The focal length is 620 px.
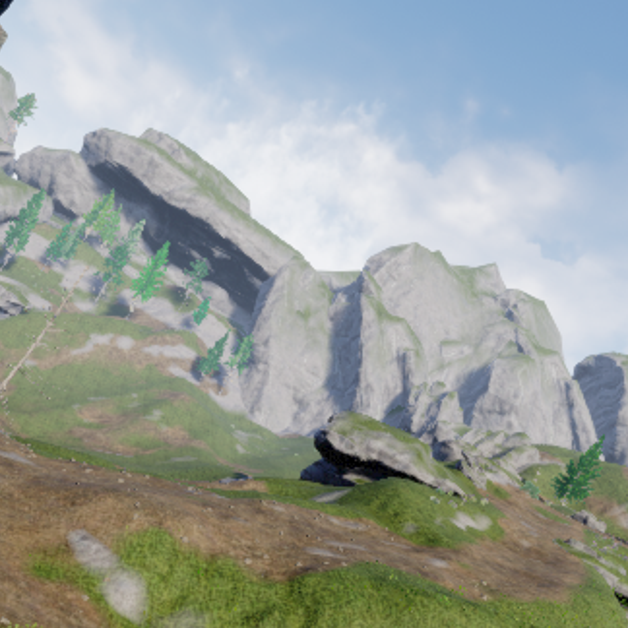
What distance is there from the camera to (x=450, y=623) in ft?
72.9

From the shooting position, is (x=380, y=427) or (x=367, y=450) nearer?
(x=367, y=450)

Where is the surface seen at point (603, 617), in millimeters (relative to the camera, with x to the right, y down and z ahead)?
(14553, 15550, 31337)

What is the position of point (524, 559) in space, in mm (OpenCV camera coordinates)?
(13097, 15673, 38908)

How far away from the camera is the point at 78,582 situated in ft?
64.1

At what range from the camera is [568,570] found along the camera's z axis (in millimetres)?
38398

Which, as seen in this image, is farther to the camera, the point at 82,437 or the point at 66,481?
the point at 82,437

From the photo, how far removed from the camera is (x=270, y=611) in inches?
844

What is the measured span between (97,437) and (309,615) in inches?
2419

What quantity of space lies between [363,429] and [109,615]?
37146mm

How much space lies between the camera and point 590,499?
77.0m

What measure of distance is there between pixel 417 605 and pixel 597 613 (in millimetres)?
14328

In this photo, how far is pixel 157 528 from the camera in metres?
23.1

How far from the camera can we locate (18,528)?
20617mm

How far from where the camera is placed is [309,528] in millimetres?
29877

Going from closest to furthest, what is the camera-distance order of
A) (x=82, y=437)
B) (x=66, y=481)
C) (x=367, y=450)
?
(x=66, y=481) → (x=367, y=450) → (x=82, y=437)

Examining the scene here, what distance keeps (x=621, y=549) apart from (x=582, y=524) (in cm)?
535

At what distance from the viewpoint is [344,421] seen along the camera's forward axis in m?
55.5

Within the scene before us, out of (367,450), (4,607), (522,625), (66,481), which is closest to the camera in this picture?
(4,607)

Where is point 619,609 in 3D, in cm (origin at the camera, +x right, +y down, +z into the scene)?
(1632, 1613, 3345)

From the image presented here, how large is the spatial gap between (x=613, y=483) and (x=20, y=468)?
243ft

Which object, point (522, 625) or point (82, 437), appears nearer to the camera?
point (522, 625)

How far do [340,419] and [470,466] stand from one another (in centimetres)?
1450
